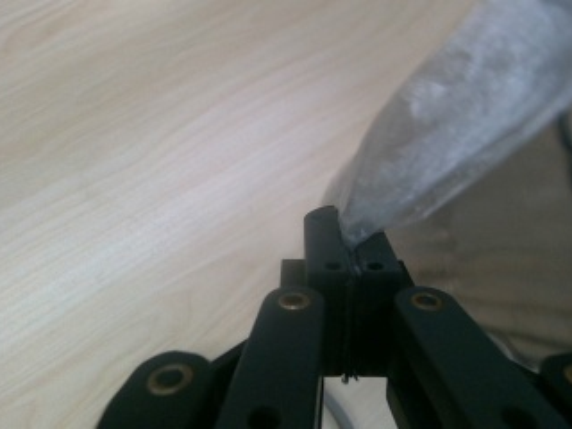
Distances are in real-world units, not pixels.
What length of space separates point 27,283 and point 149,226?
0.299 ft

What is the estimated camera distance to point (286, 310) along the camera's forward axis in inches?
2.76

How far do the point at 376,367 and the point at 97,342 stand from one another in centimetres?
26.1

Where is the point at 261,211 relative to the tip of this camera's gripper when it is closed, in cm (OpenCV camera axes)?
(-3.4, -0.9, 21.4)

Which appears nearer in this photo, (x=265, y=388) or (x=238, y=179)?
(x=265, y=388)

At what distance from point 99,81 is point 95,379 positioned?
0.230 m

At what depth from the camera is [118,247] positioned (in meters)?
0.298

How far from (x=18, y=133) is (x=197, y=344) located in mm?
210

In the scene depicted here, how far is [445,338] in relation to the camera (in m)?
0.061

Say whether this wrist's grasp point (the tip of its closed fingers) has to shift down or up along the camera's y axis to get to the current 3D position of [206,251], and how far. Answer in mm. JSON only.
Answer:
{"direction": "down", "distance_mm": 23}

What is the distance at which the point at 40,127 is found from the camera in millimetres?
301

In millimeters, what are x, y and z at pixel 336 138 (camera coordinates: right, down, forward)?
(47, -69, 351)

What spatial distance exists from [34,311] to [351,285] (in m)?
0.282

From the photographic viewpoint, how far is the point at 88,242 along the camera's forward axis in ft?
0.965

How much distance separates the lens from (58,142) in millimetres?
302

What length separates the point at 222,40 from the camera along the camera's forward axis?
1.131 feet

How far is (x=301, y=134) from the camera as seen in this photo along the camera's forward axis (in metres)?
0.345

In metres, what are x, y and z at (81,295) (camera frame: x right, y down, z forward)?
(-0.150, 0.060, 0.287)

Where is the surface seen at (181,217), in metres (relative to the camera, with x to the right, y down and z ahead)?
(-0.083, 0.002, 0.311)

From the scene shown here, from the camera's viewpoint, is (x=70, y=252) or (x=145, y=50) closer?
(x=70, y=252)

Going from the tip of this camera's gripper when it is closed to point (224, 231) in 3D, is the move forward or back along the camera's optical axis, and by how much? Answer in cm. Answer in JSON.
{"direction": "forward", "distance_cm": 20.4}

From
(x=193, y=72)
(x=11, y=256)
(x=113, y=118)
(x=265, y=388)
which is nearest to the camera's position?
(x=265, y=388)

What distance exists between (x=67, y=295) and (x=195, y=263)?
0.306ft

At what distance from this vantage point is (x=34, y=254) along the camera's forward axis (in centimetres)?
28.5

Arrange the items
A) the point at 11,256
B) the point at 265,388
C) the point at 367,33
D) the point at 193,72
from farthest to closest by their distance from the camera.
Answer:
the point at 367,33, the point at 193,72, the point at 11,256, the point at 265,388

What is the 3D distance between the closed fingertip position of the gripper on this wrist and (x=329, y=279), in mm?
33

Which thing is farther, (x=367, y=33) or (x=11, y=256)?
(x=367, y=33)
